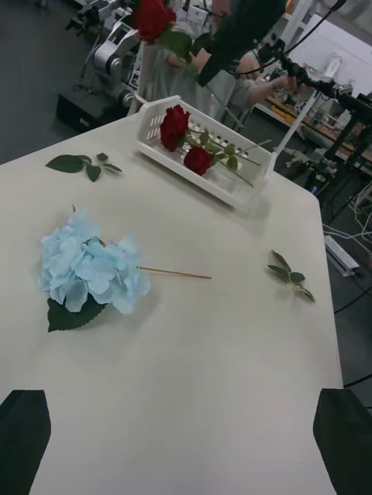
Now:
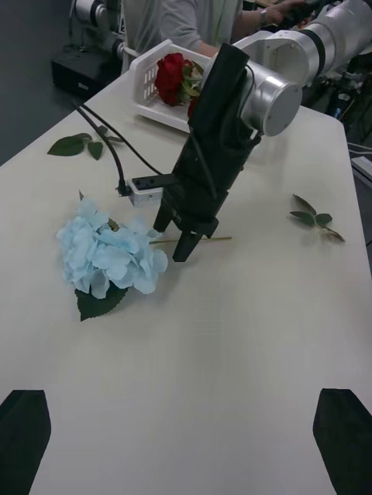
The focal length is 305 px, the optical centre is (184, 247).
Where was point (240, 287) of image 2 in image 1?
[215, 326]
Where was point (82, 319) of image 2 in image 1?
[50, 330]
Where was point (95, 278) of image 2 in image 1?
[72, 290]
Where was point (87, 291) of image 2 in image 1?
[61, 302]
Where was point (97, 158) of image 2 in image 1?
[93, 181]
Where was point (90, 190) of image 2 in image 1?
[81, 207]
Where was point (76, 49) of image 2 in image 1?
[84, 90]
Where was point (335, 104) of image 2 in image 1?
[312, 183]
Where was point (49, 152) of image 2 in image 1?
[47, 165]
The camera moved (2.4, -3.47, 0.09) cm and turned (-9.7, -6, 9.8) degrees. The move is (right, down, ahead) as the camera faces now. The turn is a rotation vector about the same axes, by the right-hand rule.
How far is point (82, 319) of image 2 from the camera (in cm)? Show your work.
Same point in image 1: (50, 330)
Lens distortion: small
Without the rotation = (50, 330) rotated by (9.7, 6, -9.8) degrees = (101, 292)
Shift in y = 292 - 319 = -27 px
Pixels from centre = 292 - 247 = 45 px
Depth = (focal length * move down - pixels from centre * move ahead) / shift = (305 * (-3.47) - 45 * 0.09) / (-27) = (-1058.35 - 4.05) / (-27) = -1062.4 / (-27) = 39.3 cm
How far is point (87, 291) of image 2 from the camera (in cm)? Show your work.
Same point in image 1: (61, 302)
Lens distortion: small
Without the rotation = (61, 302) rotated by (9.7, 6, -9.8) degrees = (105, 265)
Shift in y = 265 - 291 = -26 px
Pixels from centre = 265 - 247 = 18 px
Depth = (focal length * move down - pixels from centre * move ahead) / shift = (305 * (-3.47) - 18 * 0.09) / (-26) = (-1058.35 - 1.62) / (-26) = -1059.97 / (-26) = 40.8 cm
